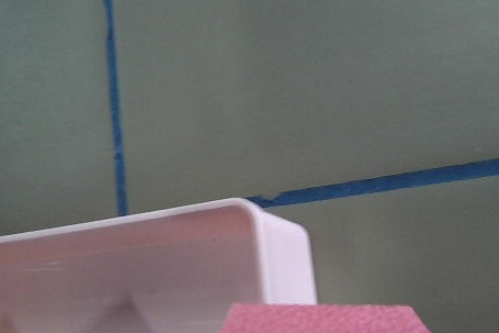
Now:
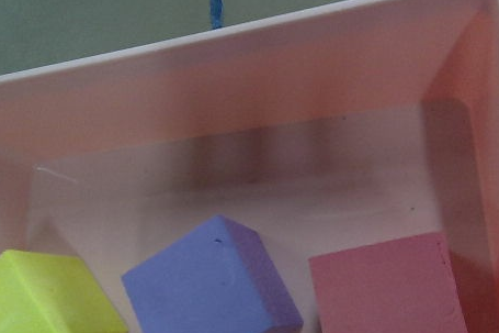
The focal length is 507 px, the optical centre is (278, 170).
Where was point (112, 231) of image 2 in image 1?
[52, 327]
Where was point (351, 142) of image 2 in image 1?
[221, 260]
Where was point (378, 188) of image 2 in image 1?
[241, 300]
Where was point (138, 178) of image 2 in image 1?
[68, 284]
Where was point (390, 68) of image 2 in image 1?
[226, 224]
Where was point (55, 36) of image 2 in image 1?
out of view
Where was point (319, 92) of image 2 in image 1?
[183, 233]
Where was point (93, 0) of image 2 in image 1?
[26, 122]
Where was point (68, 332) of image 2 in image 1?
out of view
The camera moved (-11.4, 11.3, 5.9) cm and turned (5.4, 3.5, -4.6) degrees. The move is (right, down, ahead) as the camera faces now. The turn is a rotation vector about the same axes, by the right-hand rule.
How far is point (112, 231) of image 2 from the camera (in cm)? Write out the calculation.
Match in image 1: (52, 327)
Lens distortion: small
Without the rotation = (52, 327) rotated by (-5.4, -3.5, 4.6) degrees = (-9, 365)
Parallax in y = 365 - 231 = 134 px
Pixels from centre = 365 - 170 = 195 px
Depth = (focal length · move down - pixels from centre · move ahead) / parallax = (507 · 11.3 - 195 · 5.9) / 134 = (5729.1 - 1150.5) / 134 = 4578.6 / 134 = 34.2 cm
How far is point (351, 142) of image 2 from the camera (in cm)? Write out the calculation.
Match in image 1: (221, 260)
Lens distortion: small
Without the rotation = (221, 260) rotated by (-5.4, -3.5, 4.6) degrees = (179, 305)
Parallax in x = 179 - 351 = -172 px
Pixels from centre = 179 - 278 = -99 px
Depth = (focal length · move right - pixels from centre · move ahead) / parallax = (507 · (-11.4) - (-99) · 5.9) / (-172) = (-5779.8 - (-584.1)) / (-172) = -5195.7 / (-172) = 30.2 cm
